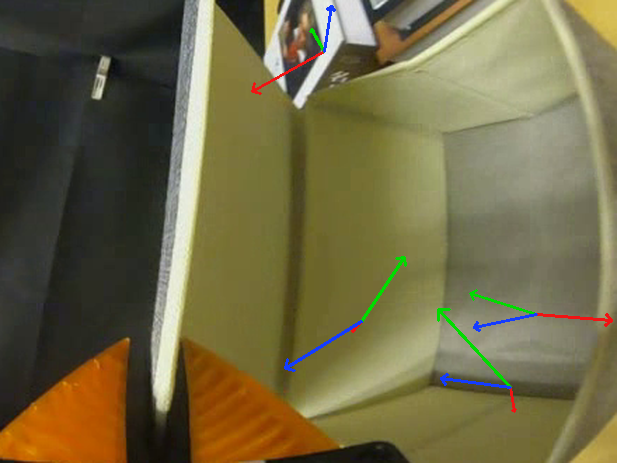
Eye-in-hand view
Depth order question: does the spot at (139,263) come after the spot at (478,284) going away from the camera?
Yes
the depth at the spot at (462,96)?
11.4 inches
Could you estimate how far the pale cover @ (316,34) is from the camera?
17.5 inches
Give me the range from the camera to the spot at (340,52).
15.6 inches
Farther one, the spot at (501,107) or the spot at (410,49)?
The spot at (410,49)
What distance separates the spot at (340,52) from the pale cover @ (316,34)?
2.7 inches
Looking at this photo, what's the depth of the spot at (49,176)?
34.2 inches
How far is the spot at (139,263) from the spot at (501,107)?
34.1 inches
